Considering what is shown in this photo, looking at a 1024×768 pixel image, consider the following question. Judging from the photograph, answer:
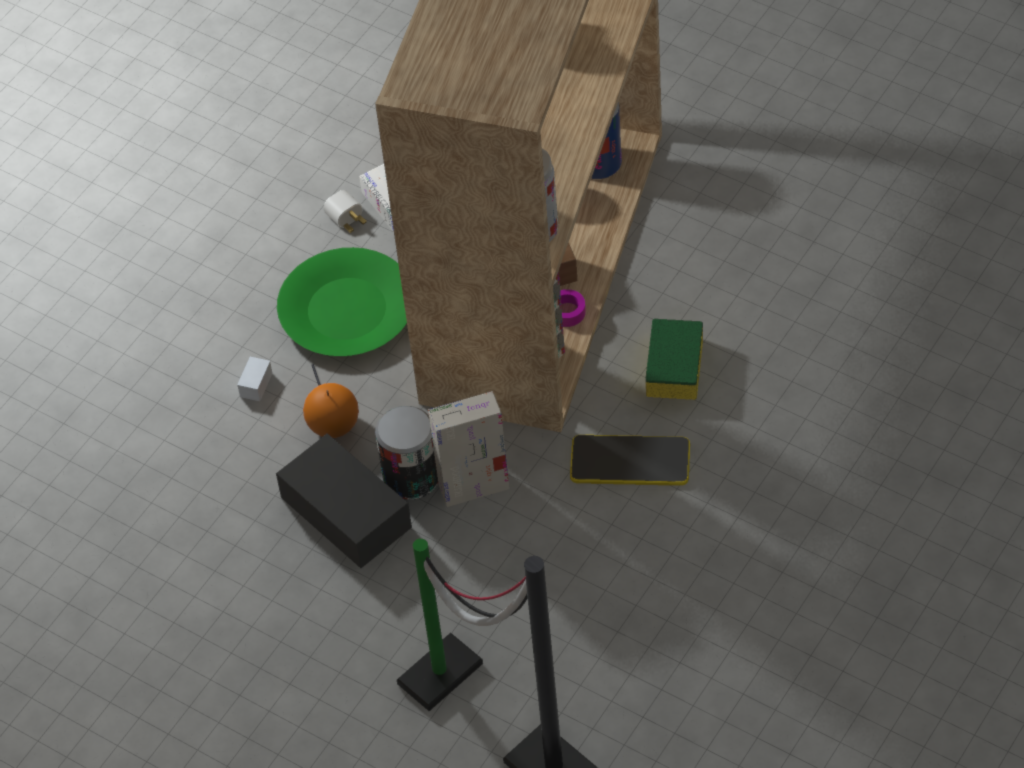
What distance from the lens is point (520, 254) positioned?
3504 mm

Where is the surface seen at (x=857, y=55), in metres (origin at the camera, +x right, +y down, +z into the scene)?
(0.490, -0.466, 4.143)

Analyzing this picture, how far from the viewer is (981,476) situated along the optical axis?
369.9cm

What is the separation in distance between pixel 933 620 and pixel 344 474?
75.7 cm

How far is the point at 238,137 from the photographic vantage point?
162.25 inches

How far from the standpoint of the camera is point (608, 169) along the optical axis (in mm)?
4000

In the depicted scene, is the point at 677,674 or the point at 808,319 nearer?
the point at 677,674

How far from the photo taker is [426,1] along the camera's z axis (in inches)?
135.80

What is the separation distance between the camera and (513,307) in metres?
3.593

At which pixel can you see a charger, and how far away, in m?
(344, 210), 3.986 m

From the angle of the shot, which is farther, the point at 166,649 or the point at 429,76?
the point at 166,649

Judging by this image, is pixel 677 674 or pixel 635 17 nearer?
pixel 677 674

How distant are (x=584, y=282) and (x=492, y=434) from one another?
366 mm

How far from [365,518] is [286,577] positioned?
127 millimetres

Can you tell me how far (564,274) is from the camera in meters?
3.892

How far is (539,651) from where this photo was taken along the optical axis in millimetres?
3246

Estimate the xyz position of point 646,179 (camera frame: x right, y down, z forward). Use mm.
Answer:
(185, -282, 4028)

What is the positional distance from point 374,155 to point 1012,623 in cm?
113.5
